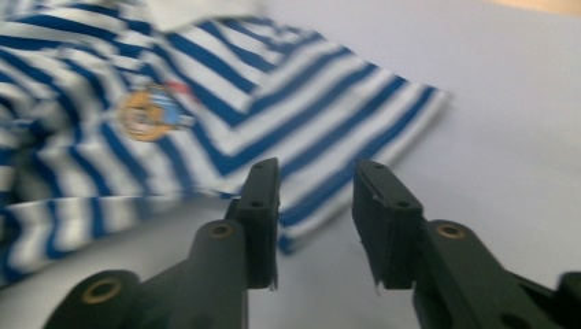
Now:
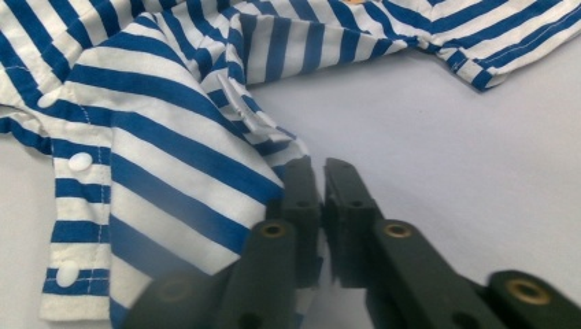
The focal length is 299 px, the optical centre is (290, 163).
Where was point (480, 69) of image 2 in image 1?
[281, 220]
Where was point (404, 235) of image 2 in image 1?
on the gripper
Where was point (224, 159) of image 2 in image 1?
out of view
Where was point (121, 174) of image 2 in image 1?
out of view
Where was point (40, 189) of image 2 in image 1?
out of view
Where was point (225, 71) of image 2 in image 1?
out of view
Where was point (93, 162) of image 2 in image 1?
out of view
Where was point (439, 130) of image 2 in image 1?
out of view
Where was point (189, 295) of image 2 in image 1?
on the gripper
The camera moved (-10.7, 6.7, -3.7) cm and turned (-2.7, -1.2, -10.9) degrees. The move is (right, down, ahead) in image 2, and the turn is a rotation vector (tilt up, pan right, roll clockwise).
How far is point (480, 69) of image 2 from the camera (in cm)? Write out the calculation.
In image 1: (281, 220)
Lens distortion: small
Without the rotation = (281, 220) rotated by (2.7, 1.2, 10.9) degrees = (278, 203)
Shift in x = 278 - 480 = -202 px
Pixels from centre = 278 - 290 = -12 px
Depth = (focal length * move right - pixels from centre * move ahead) / shift = (299 * (-10.7) - (-12) * (-3.7)) / (-202) = (-3199.3 - 44.4) / (-202) = -3243.7 / (-202) = 16.1 cm
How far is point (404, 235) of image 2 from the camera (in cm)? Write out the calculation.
In image 1: it moves with the camera, so can't triangulate
Depth: about 6.8 cm
